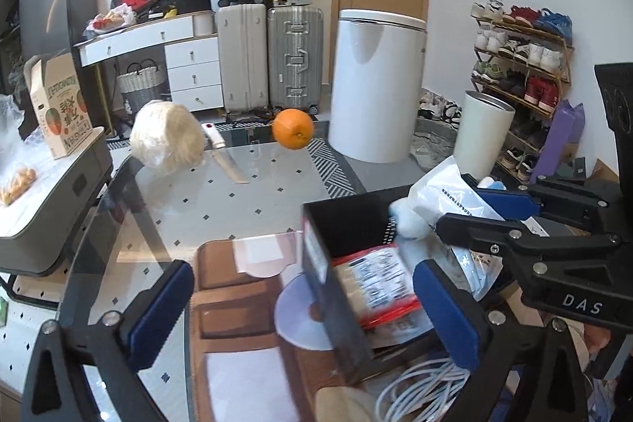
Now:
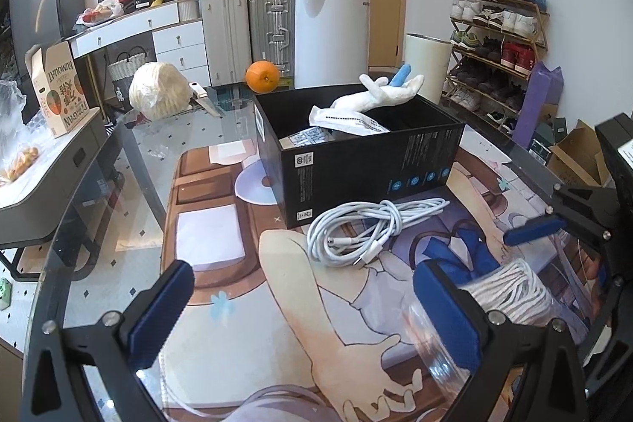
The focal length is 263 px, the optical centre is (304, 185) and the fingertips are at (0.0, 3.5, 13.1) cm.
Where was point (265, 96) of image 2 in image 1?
[318, 204]
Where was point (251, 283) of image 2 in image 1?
out of view
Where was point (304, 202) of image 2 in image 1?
[374, 367]
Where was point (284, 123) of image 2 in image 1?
[341, 240]
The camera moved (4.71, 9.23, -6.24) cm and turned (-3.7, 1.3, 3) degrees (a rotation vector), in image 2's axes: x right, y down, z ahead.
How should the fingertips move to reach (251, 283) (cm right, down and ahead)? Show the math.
Match in image 1: out of view, so can't triangulate
Depth by eye ≈ 17.1 cm
Right of the camera ≈ -3.7 cm
Down from the camera ≈ 6.9 cm
From the fingertips = (right, down, depth) - fingertips = (-3.7, 6.9, 17.1) - (0.0, 3.5, 13.1) = (-3.7, 3.4, 4.0) cm
Would the fingertips close on that exact spot? no
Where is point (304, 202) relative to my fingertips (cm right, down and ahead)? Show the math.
Match in image 1: (374, 367)
Lens distortion: too large to triangulate
Depth by eye ≈ 19.8 cm
Right of the camera = (x - centre x) · depth / focal length = (304 - 304) · 19.8 / 263 = 0.0 cm
Down from the camera = (y - centre y) · depth / focal length = (202 - 185) · 19.8 / 263 = 1.3 cm
From the fingertips = (right, down, depth) - fingertips = (0.0, 1.3, 19.8) - (0.0, 3.5, 13.1) = (0.0, -2.2, 6.7) cm
Would the fingertips close on that exact spot? no
